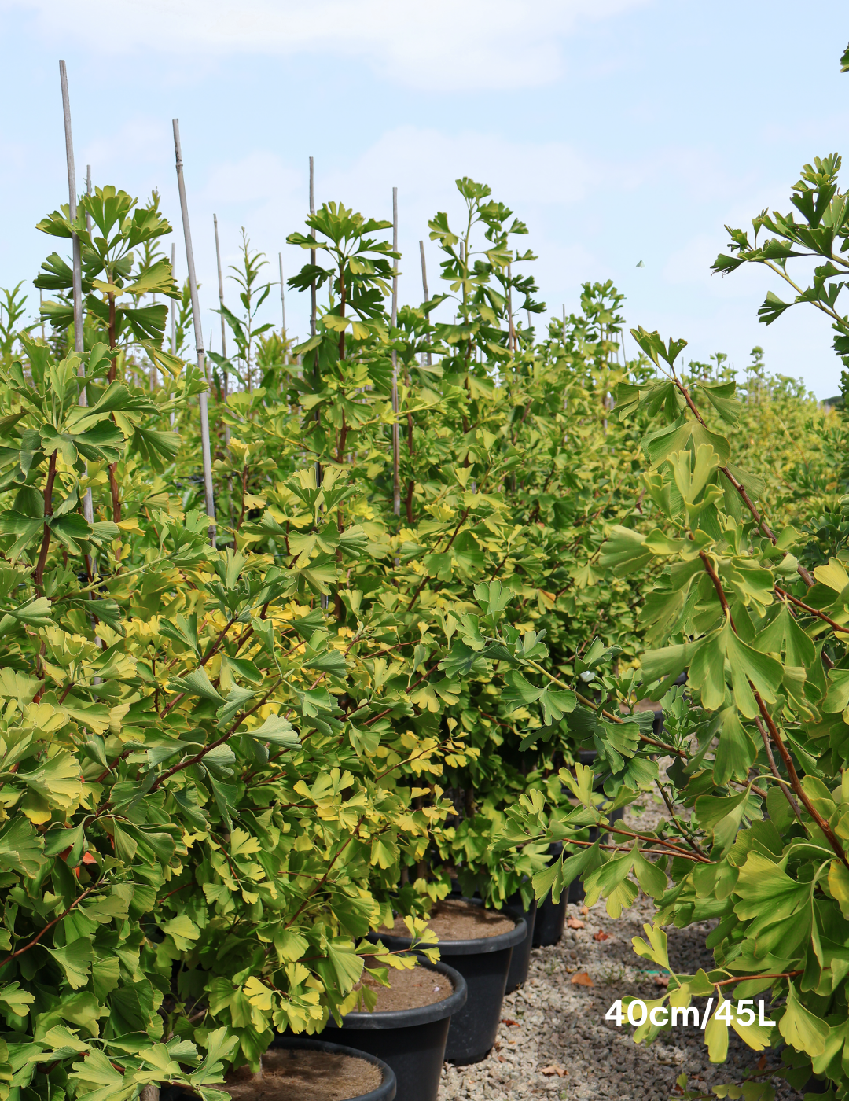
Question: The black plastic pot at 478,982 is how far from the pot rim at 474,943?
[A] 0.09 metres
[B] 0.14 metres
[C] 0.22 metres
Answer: B

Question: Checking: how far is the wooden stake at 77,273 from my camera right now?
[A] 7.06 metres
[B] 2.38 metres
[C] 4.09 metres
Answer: B

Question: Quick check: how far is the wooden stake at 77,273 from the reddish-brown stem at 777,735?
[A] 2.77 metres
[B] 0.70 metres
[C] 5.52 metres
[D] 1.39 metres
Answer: D

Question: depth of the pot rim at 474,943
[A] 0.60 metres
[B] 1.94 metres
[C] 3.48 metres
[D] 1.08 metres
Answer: C

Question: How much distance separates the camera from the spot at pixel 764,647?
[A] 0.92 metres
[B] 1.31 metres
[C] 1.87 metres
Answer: C

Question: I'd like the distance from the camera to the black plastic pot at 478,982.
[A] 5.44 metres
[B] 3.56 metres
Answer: B

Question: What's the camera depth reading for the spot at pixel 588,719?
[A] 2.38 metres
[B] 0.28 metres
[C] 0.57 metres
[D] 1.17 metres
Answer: A

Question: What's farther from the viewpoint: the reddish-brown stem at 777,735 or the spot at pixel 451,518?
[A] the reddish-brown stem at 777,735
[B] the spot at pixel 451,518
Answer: B

